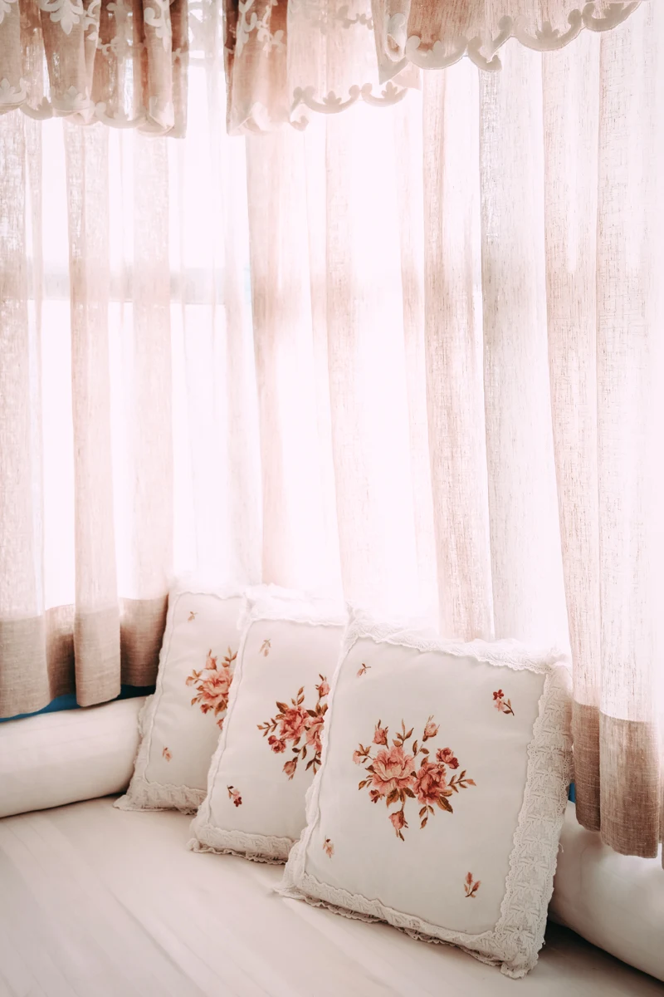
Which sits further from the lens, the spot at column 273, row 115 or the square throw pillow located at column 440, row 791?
The spot at column 273, row 115 is the more distant one.
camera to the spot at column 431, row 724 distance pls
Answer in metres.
Estimated at 1.941 m.
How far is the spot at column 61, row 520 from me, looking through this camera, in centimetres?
About 243.4 cm.
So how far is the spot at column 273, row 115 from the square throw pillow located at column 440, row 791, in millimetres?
Around 1200 mm.
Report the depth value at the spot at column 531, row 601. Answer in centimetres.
About 199.2 cm.
